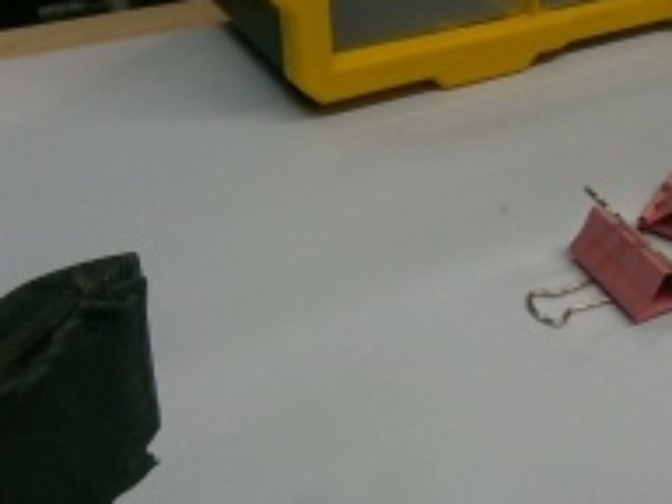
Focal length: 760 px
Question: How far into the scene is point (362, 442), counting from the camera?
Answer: 21.8 cm

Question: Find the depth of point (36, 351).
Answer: 7.5 cm

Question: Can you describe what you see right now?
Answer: I see a pale surface with reddish-pink binder clips on the right, a dark green, rough-edged object at the lower left, and part of a yellow-framed object at the top.

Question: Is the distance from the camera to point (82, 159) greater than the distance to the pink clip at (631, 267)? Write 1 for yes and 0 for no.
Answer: 1

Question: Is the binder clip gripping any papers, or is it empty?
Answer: It's empty.

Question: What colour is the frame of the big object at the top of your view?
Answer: The frame of the object at the top is yellow.

